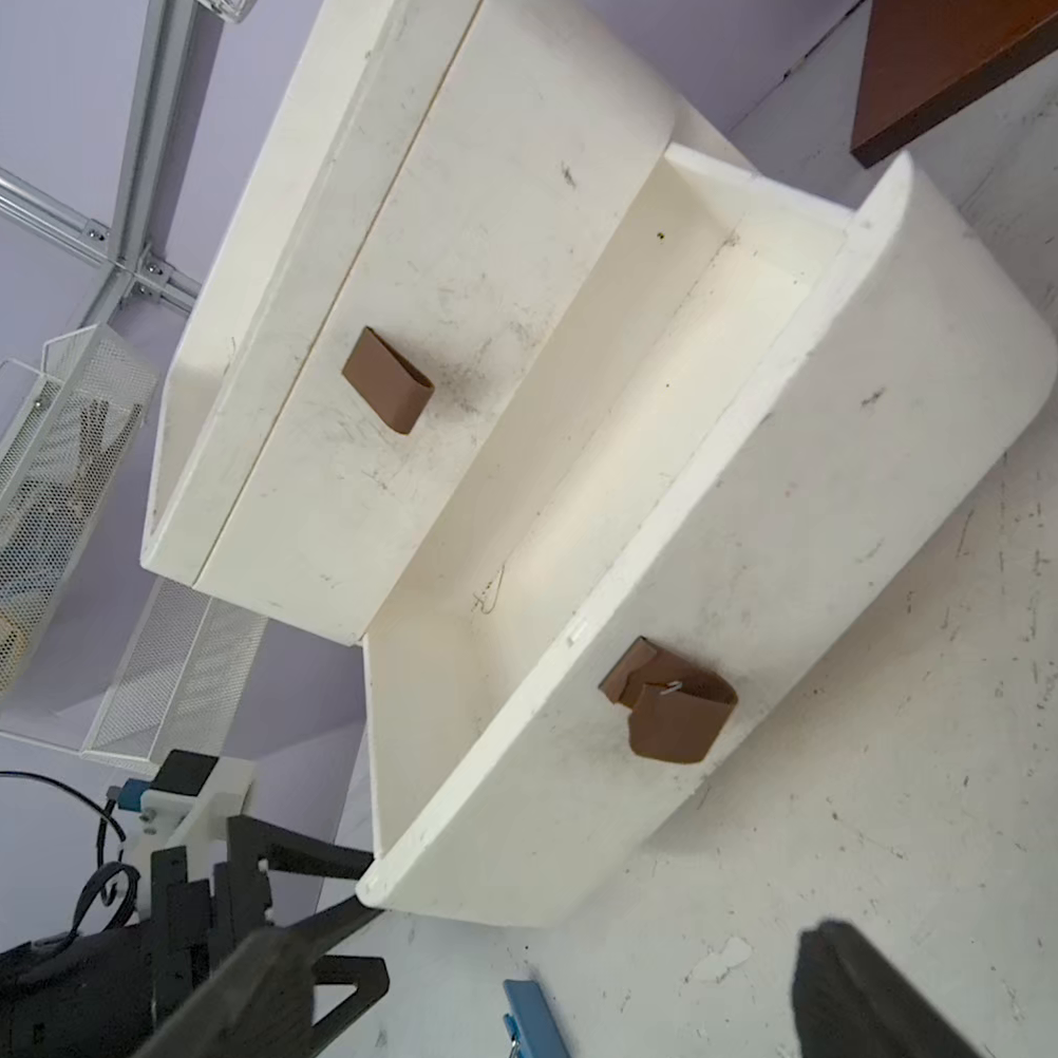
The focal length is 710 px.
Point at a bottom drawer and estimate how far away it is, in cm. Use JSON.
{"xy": [791, 373], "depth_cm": 17.0}
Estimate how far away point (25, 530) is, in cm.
61.9
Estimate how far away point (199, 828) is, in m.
0.34
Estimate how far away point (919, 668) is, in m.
0.28
